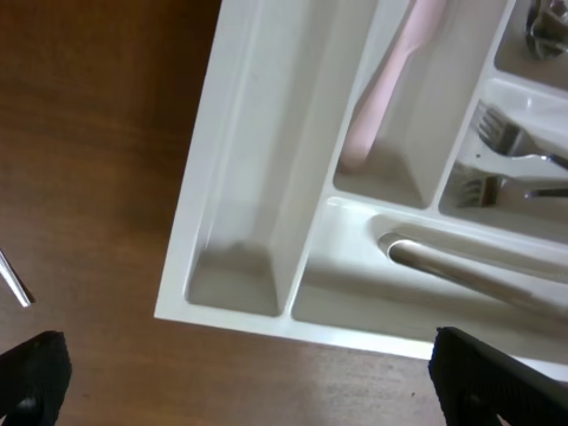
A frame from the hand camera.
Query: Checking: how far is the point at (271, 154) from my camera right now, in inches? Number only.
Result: 11.7
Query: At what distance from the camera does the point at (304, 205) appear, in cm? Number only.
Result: 28.4
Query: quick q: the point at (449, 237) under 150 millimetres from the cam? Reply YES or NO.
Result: NO
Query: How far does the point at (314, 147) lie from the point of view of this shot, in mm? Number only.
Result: 286
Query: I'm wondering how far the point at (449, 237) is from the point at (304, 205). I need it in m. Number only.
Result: 0.140
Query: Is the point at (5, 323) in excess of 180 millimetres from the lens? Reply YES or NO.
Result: YES
